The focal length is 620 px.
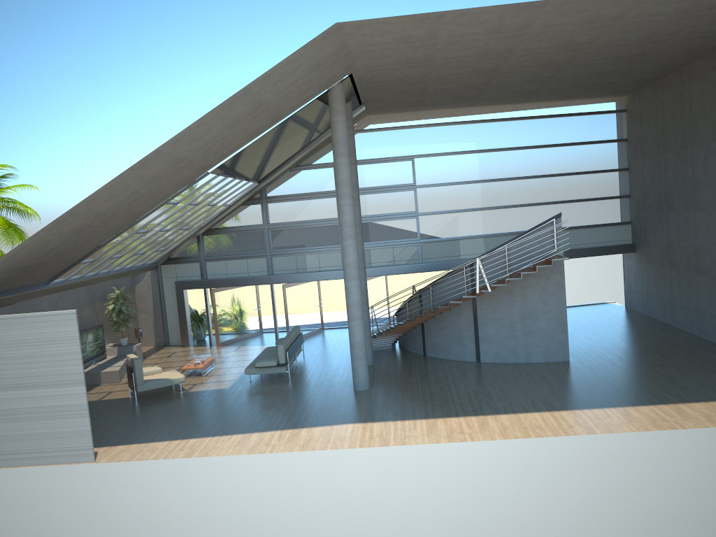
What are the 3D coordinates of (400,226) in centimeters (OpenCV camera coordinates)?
(138, -138, 2020)

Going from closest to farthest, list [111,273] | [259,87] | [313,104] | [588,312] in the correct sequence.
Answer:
[259,87]
[313,104]
[111,273]
[588,312]

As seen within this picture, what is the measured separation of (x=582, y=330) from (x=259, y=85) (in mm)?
12580

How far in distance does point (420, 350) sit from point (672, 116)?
9.49 meters

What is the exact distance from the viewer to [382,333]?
1657 cm

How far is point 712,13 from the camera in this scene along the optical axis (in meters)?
11.4

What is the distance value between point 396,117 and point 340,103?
283 inches

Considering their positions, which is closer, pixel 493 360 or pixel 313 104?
pixel 313 104

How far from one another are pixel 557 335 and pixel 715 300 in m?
4.19

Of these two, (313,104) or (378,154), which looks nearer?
(313,104)

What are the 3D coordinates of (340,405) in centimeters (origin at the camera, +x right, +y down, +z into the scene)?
(-38, 292, 1322)

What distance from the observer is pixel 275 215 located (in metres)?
20.5

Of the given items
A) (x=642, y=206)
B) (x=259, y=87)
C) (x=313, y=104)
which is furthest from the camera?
(x=642, y=206)

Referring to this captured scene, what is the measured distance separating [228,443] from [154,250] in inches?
360

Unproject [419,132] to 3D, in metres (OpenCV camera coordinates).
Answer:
(1.97, -4.38, 19.98)

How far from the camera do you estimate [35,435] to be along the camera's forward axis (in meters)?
11.1

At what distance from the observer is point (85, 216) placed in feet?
38.0

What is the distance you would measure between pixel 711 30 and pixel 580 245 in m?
9.04

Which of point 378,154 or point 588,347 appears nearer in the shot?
point 588,347

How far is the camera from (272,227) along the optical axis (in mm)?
20465

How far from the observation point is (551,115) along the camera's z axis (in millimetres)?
20227

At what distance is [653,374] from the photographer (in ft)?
44.3

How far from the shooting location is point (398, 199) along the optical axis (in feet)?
66.0
